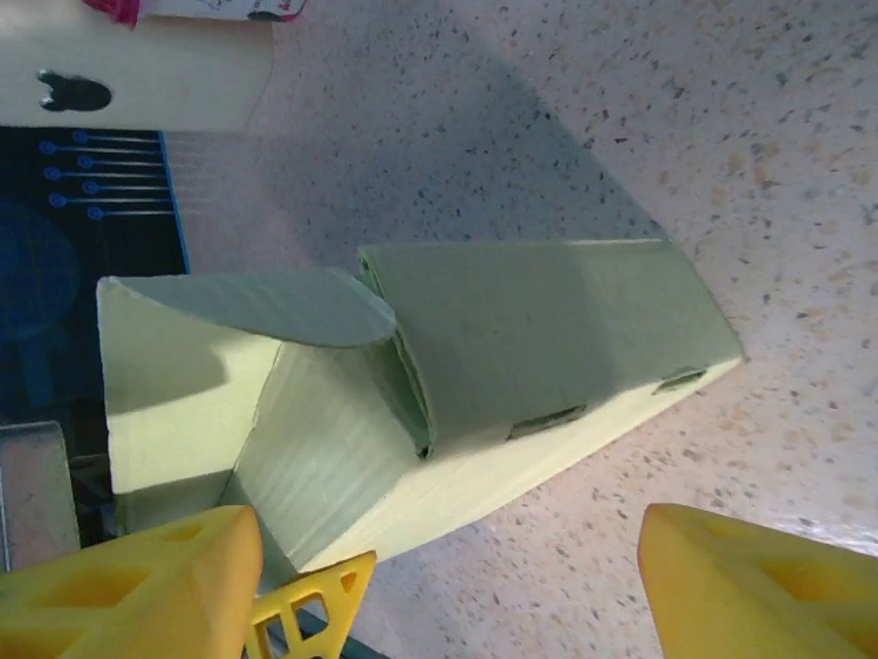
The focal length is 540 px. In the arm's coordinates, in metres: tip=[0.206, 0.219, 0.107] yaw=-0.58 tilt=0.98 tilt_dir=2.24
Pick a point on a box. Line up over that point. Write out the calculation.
Box: pixel (550, 345)
Where the gripper would land: (735, 419)
Error right in the image ≈ -0.006 m
Error up in the image ≈ 0.029 m
Image right, in the arm's axes = (cos(yaw), sin(yaw)) = (cos(-0.58), sin(-0.58)) = (0.836, -0.548)
Image up, in the arm's axes = (-sin(yaw), cos(yaw)) = (0.548, 0.836)
Move = error right × image right + error up × image up = -0.006 × (0.836, -0.548) + 0.029 × (0.548, 0.836) = (0.011, 0.028) m
Goal = tip + move = (0.206, 0.219) + (0.011, 0.028) = (0.217, 0.247) m
Length of the move = √(0.011² + 0.028²) = 0.030 m
Lined up before the move (within 0.02 m)? 0.030 ≥ 0.02, so no
